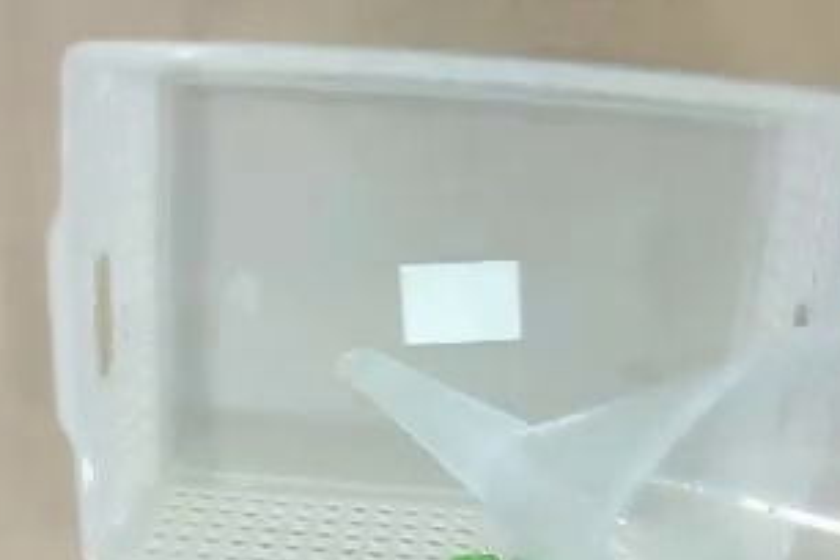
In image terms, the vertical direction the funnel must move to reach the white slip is up.
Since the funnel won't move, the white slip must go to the right in the image to meet it.
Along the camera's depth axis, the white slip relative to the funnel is farther.
